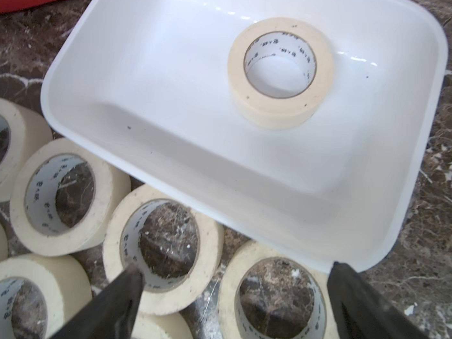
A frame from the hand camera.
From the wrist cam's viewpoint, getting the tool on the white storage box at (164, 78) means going up.
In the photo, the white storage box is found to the left of the gripper.
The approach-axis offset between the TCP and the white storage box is 23.6 cm.
